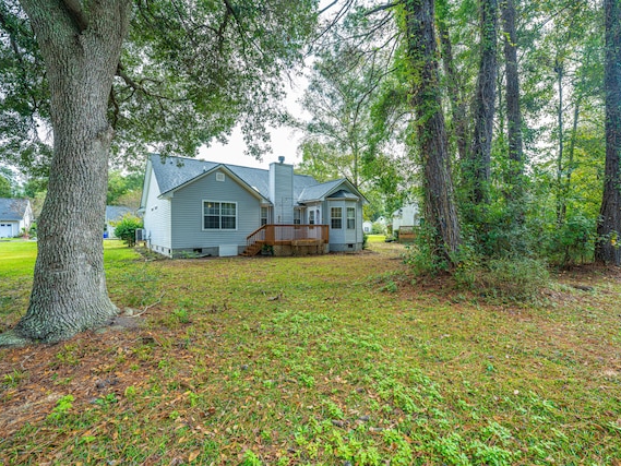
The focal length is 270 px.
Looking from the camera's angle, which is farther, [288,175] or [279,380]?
[288,175]

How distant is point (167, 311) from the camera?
4.53 m

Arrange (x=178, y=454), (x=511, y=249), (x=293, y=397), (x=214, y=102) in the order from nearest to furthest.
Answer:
(x=178, y=454)
(x=293, y=397)
(x=511, y=249)
(x=214, y=102)

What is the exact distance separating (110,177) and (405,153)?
142ft

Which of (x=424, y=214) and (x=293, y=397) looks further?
(x=424, y=214)

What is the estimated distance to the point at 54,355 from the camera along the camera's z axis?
9.58ft

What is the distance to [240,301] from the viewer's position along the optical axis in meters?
5.18

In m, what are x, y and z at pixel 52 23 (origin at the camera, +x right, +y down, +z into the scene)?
(-3.14, -2.56, 3.41)

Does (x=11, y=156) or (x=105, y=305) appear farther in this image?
(x=11, y=156)

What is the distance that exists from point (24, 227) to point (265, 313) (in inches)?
1880

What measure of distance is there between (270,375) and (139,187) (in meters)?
47.9

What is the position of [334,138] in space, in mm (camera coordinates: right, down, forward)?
(1749, -6769, 19185)

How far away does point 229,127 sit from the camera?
8061 millimetres

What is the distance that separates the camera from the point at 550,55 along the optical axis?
29.7 ft

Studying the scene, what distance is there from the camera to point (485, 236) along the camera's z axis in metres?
5.96

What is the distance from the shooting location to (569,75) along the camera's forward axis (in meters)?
10.6

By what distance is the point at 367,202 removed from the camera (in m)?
16.9

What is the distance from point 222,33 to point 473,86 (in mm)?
7175

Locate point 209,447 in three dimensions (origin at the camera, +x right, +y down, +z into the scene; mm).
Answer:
(-654, 1394, 1773)

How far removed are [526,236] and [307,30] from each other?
22.1 ft

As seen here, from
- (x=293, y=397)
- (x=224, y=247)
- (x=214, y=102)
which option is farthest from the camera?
(x=224, y=247)

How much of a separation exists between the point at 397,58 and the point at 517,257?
5.01m

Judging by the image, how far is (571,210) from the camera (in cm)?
761
